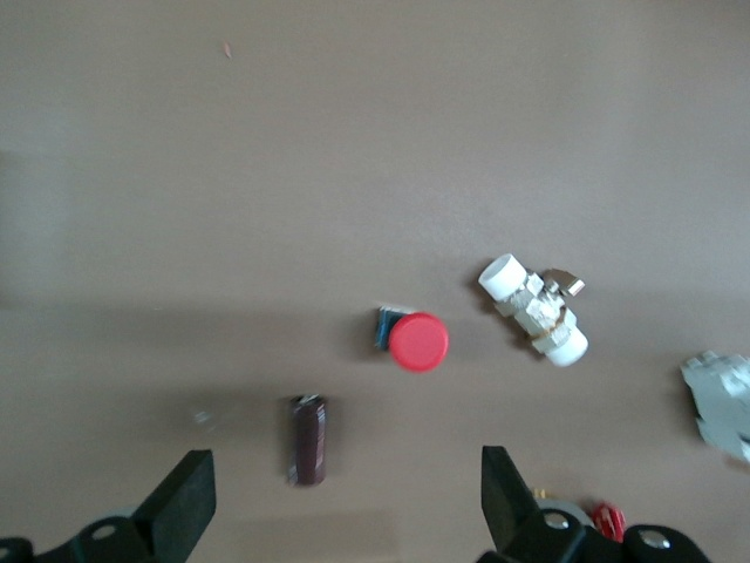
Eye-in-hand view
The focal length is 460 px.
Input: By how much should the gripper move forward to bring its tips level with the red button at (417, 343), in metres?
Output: 0.125
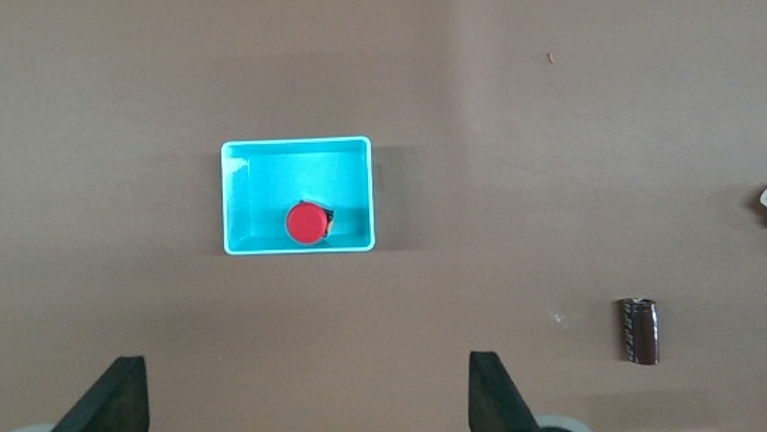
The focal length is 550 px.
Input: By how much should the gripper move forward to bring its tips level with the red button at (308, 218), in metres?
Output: 0.347
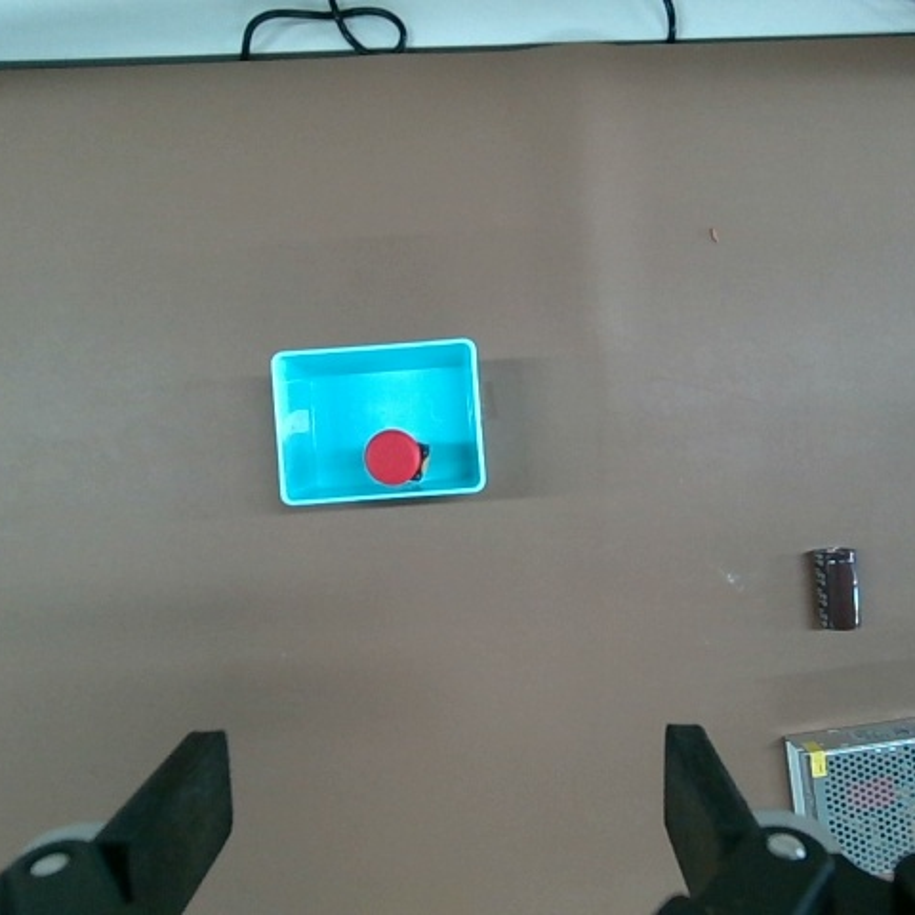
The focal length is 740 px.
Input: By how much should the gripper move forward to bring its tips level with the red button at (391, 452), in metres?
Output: 0.349
